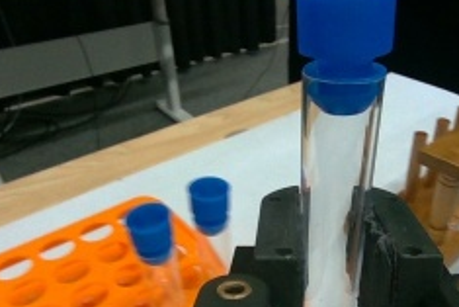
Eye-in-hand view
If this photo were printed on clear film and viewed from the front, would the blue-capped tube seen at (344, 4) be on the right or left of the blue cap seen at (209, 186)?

right

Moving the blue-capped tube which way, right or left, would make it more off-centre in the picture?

right

